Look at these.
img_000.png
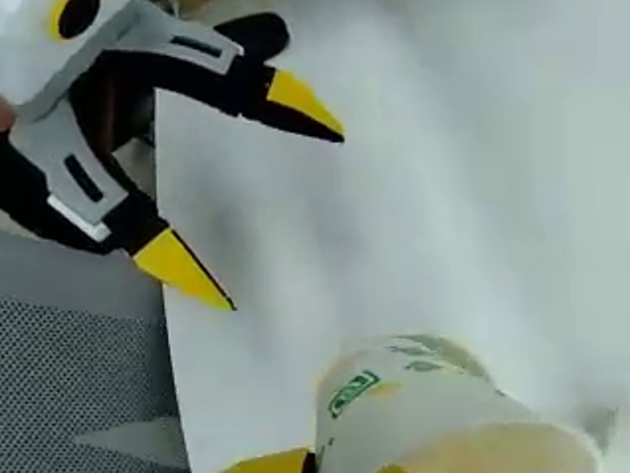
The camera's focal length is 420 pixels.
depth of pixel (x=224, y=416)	25.7 centimeters
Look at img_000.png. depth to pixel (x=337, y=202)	29.0 centimeters
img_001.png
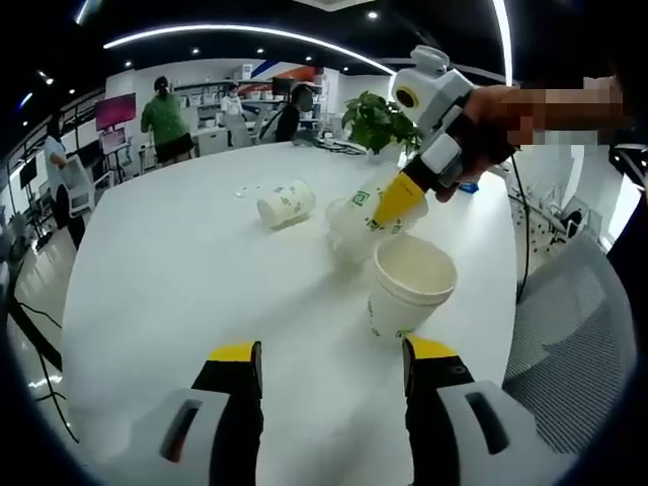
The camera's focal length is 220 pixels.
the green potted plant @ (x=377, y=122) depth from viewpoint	69.9 centimeters
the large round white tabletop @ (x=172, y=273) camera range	24.8 centimeters
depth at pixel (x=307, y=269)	28.6 centimeters
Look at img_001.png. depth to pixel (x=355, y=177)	64.0 centimeters
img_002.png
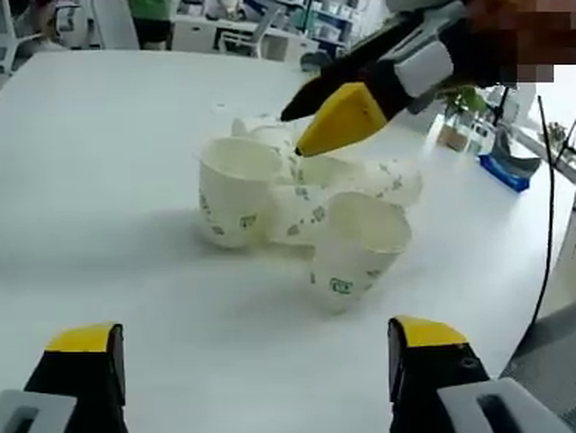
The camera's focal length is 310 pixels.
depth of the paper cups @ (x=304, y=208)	27.5 centimeters
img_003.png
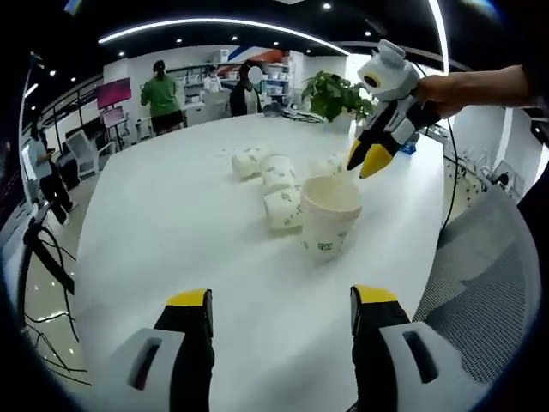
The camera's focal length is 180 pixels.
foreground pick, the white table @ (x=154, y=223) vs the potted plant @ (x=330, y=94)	the white table
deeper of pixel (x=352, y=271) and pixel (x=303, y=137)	pixel (x=303, y=137)
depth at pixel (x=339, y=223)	18.7 centimeters
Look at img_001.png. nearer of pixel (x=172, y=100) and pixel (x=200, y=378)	pixel (x=200, y=378)
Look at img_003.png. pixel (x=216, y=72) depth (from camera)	368.4 centimeters
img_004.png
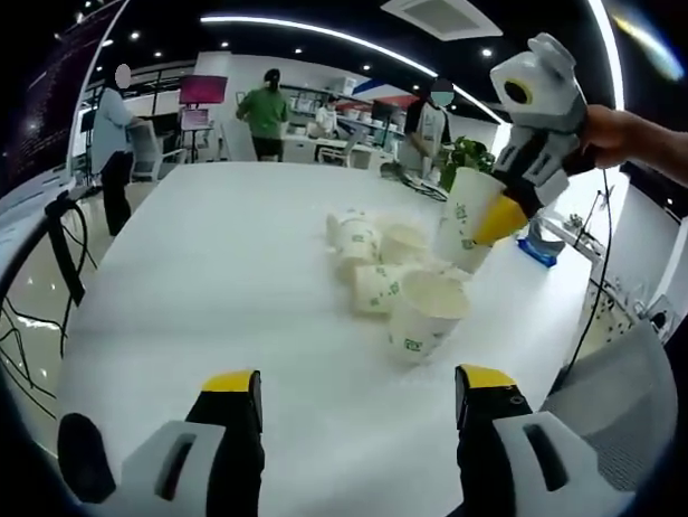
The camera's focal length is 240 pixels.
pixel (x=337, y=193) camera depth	73.0 centimeters
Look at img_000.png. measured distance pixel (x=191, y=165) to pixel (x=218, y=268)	10.3 centimeters
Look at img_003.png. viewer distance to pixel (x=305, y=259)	23.8 centimeters
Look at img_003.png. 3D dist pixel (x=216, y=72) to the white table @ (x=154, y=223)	517.4 centimeters
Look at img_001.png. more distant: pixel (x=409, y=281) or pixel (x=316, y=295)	pixel (x=316, y=295)
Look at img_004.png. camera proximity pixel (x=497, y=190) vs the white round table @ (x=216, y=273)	pixel (x=497, y=190)
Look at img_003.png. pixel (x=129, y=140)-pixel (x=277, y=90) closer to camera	pixel (x=129, y=140)
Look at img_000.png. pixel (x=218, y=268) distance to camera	29.8 centimeters
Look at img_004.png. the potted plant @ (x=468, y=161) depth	70.7 centimeters
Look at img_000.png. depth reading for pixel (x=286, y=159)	31.6 centimeters
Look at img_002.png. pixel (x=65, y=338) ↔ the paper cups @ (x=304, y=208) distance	22.0 centimeters
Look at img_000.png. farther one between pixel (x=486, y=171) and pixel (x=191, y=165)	pixel (x=191, y=165)
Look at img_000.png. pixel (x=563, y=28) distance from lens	29.2 centimeters
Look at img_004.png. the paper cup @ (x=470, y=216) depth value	17.8 centimeters
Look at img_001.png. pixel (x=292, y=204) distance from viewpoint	35.1 centimeters
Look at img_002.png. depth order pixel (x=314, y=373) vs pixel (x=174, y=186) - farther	pixel (x=174, y=186)
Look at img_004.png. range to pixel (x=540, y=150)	13.7 centimeters
